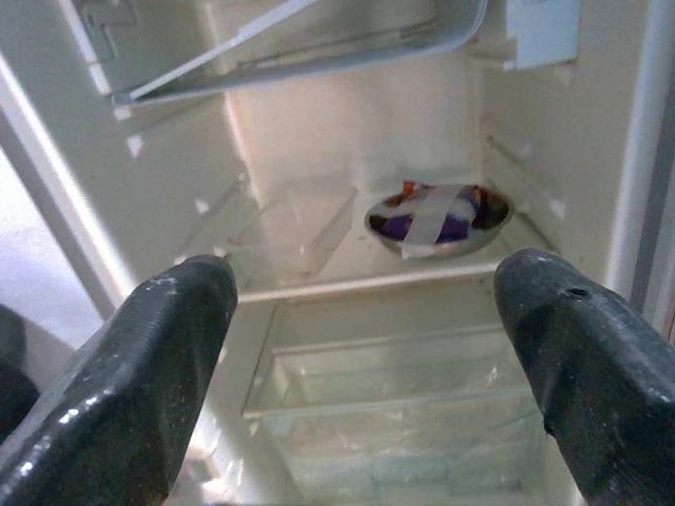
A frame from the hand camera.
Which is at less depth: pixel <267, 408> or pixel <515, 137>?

Pixel <515, 137>

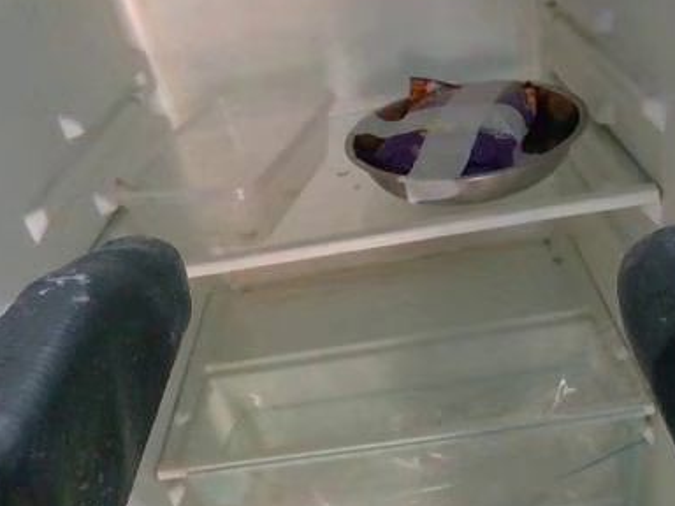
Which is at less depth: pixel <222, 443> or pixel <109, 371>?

Pixel <109, 371>

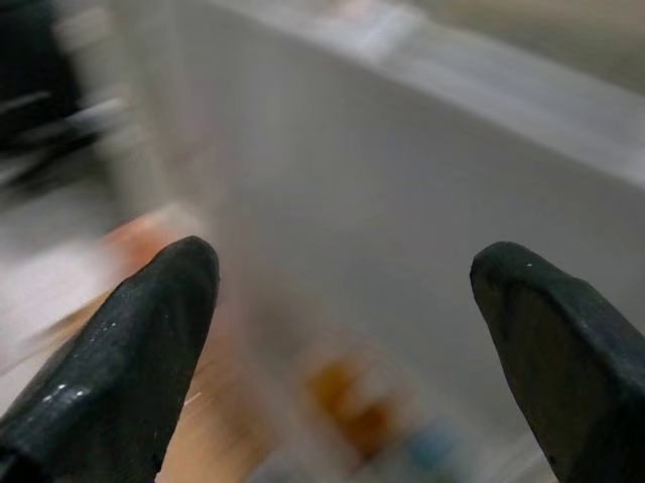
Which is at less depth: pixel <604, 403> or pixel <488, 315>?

Pixel <604, 403>

